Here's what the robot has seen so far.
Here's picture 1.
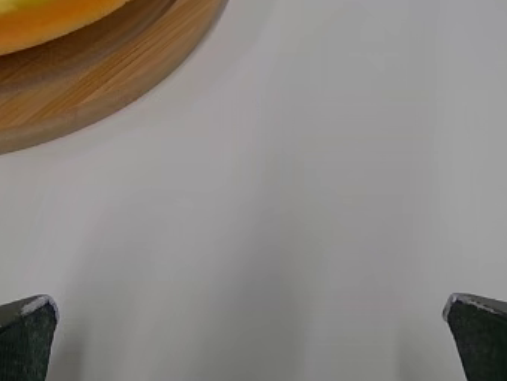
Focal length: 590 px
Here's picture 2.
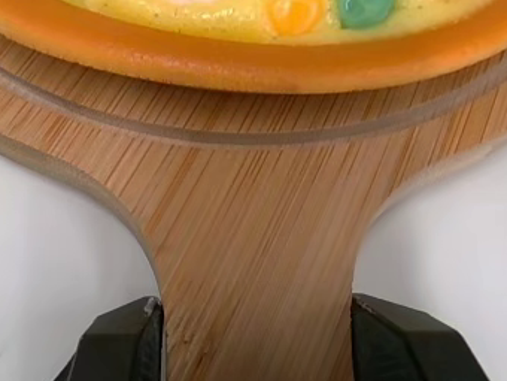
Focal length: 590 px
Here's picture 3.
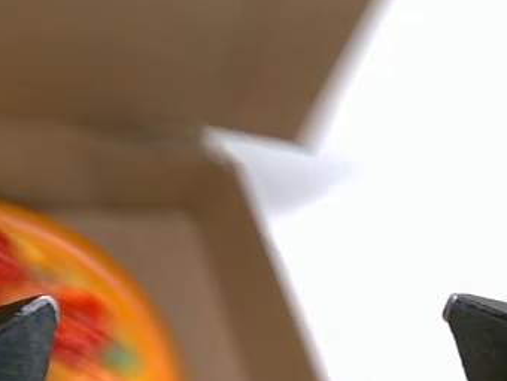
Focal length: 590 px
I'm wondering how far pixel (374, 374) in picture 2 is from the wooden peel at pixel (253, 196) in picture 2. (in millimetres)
Estimated: 37 mm.
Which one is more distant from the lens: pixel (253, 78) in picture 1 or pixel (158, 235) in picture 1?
It's pixel (253, 78) in picture 1.
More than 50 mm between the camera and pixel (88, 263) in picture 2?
yes
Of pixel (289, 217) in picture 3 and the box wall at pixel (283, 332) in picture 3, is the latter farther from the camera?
no
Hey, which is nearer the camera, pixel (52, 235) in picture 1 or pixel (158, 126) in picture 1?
It looks like pixel (52, 235) in picture 1 is nearer.
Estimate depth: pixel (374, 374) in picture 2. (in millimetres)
Around 82 mm.
